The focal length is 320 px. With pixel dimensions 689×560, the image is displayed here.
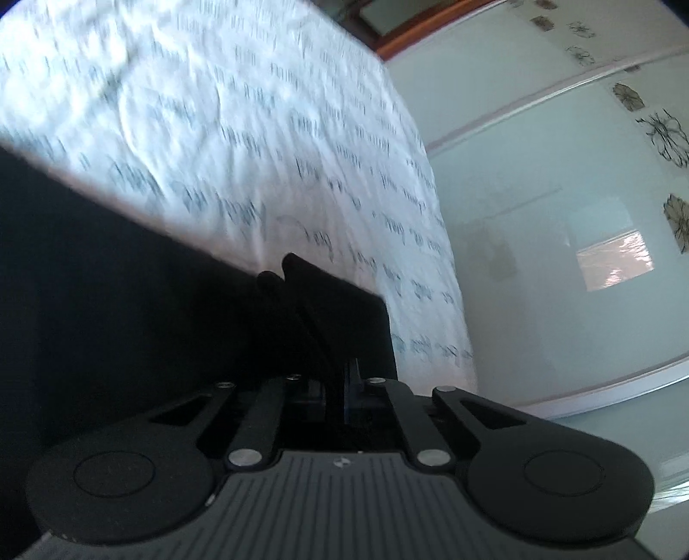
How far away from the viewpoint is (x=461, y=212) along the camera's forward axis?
0.77 metres

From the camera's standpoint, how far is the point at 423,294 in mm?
335

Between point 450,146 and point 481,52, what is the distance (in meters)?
0.48

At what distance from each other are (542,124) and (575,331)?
0.54 metres

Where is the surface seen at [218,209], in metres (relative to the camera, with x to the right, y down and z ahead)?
(-0.076, -0.049, 0.185)

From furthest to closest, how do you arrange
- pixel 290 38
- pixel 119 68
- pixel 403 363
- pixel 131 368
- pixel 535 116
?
pixel 535 116 → pixel 290 38 → pixel 403 363 → pixel 119 68 → pixel 131 368

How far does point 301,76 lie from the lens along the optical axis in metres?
0.30

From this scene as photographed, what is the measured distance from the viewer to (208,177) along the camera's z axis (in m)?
0.18

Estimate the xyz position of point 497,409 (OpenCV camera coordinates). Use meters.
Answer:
(0.044, 0.034, 0.079)

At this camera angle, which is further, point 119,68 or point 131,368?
point 119,68

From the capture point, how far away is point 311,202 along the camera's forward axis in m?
0.25

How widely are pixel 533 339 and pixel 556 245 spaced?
20.9cm

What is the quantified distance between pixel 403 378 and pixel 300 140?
227 mm

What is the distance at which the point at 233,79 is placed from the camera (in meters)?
0.23

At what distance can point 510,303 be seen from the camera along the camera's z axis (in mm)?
629

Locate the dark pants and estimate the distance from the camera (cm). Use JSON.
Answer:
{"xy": [129, 280], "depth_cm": 11.2}

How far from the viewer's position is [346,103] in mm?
362

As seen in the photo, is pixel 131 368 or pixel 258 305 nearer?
pixel 131 368
